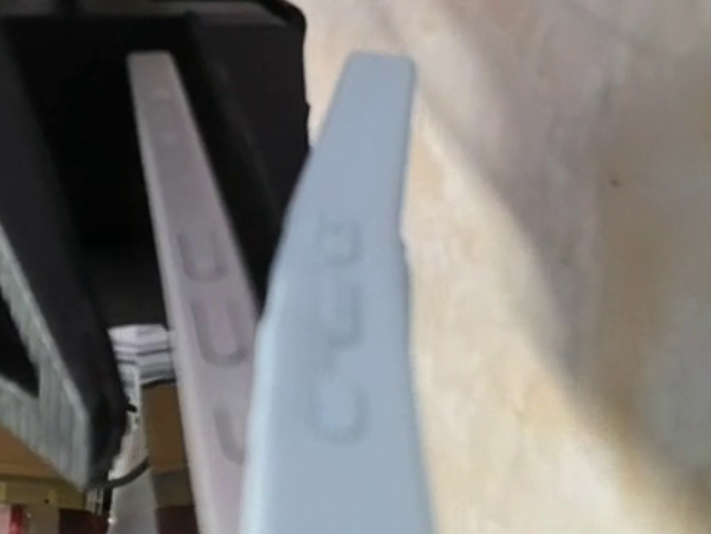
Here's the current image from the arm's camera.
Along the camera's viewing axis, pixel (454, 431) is 22.9 centimeters out.
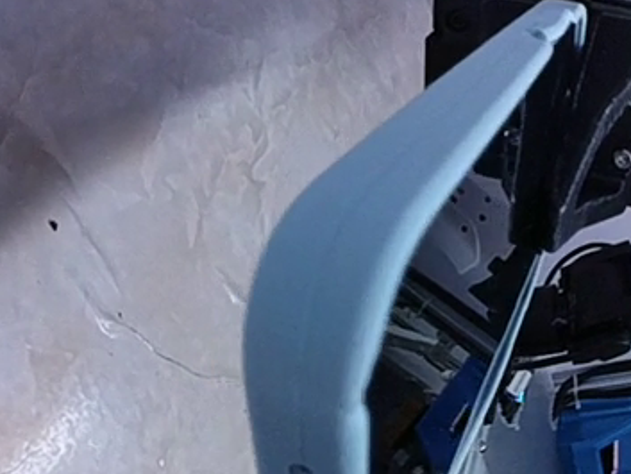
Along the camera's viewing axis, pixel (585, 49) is 16.1 centimeters out.
